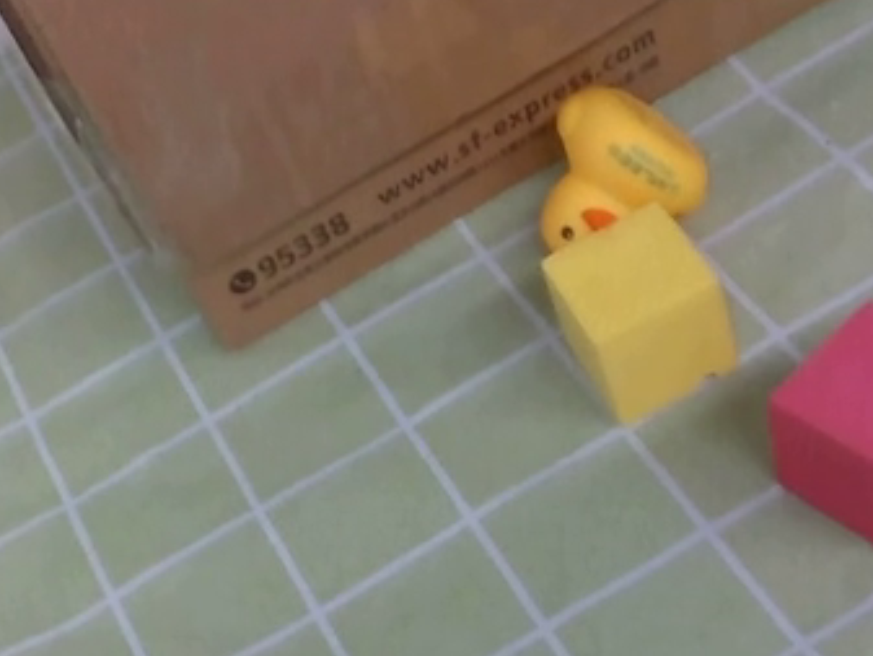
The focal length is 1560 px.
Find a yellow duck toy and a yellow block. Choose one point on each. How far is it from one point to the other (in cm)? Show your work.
Yellow duck toy: at (635, 162), depth ≈ 43.9 cm
Yellow block: at (635, 291), depth ≈ 41.4 cm
Difference in the image plane ≈ 4.0 cm
Depth difference = 43.9 - 41.4 = 2.5 cm
Distance = √(difference in the image plane² + depth difference²) = √(4.0² + 2.5²) = 4.7 cm
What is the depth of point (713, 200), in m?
0.473
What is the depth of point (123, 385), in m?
0.502
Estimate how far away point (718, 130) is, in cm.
48.7
